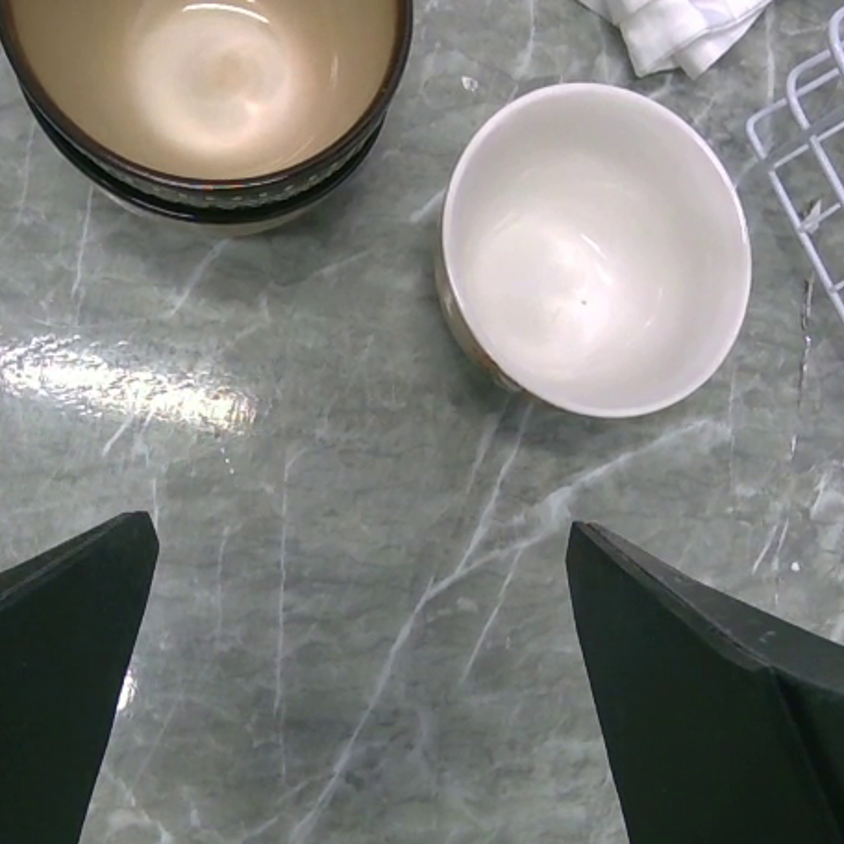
Q1. Along the horizontal axis, is the white bowl at (595, 260) right of the end effector?
[a] Yes [b] No
A1. [a]

Q2. Pretend the robot grabs the brown ribbed bowl at (232, 102) and brings it to the white bowl at (595, 260). Does the gripper carry it left or right in the frame?
[a] right [b] left
A2. [a]

Q3. If you start at the brown ribbed bowl at (232, 102) and move toward the white bowl at (595, 260) in the picture, do you go down or up?
[a] up [b] down
A3. [b]

